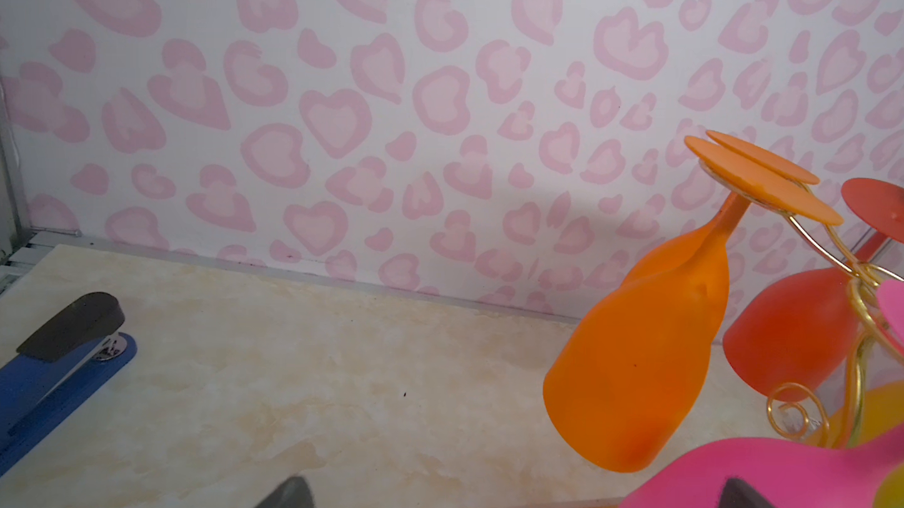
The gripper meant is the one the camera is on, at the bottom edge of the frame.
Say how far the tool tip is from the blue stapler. 395 millimetres
